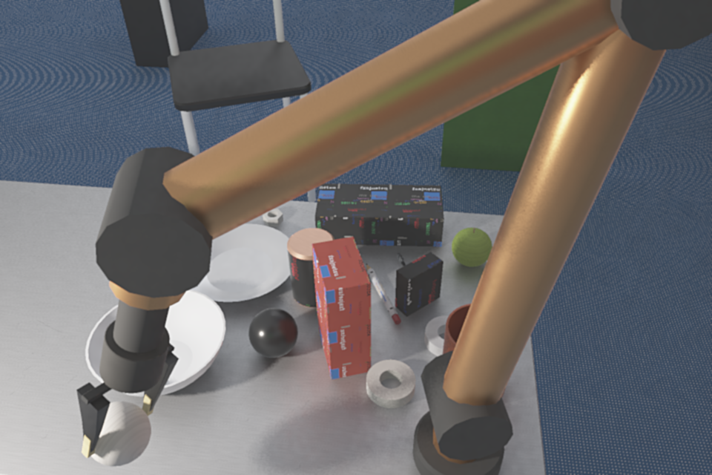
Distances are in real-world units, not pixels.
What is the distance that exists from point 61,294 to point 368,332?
1.763 feet

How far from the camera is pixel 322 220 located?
1067mm

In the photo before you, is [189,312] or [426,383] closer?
[426,383]

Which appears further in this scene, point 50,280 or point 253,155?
point 50,280

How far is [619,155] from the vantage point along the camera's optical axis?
2478mm

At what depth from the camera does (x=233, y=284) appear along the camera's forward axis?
3.348 ft

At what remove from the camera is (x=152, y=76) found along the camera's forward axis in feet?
10.226

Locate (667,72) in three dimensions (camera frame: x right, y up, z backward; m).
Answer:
(1.545, 0.820, -3.058)

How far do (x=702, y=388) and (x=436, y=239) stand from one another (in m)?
1.007

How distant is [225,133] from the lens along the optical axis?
2659 millimetres

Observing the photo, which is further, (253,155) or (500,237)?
(500,237)

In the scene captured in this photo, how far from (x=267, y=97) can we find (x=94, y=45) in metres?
1.989

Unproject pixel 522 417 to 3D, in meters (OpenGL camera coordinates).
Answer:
(0.222, -0.240, -0.821)

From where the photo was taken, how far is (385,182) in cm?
235.8

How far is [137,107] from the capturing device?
2855mm

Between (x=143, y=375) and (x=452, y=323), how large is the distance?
16.34 inches

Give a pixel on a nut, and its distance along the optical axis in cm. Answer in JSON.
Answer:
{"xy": [273, 217], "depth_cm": 113.7}

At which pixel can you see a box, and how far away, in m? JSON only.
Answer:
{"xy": [418, 283], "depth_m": 0.934}

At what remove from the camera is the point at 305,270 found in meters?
0.926
